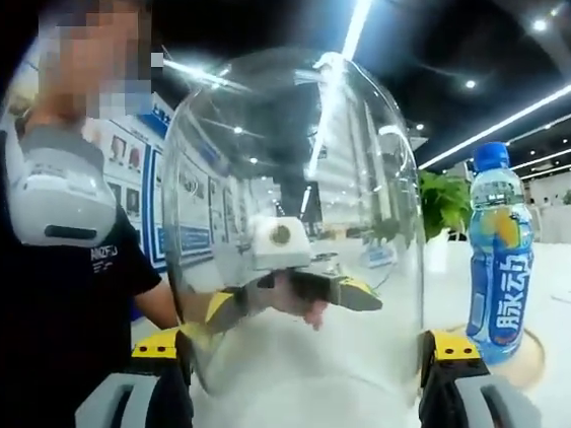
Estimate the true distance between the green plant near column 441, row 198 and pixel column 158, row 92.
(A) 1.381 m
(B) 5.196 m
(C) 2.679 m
C
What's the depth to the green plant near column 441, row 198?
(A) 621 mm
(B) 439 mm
B
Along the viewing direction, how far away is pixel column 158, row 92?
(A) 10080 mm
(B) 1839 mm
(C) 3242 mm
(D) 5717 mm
B
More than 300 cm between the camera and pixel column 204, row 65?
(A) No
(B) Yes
A
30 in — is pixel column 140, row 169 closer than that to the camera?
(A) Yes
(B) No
B
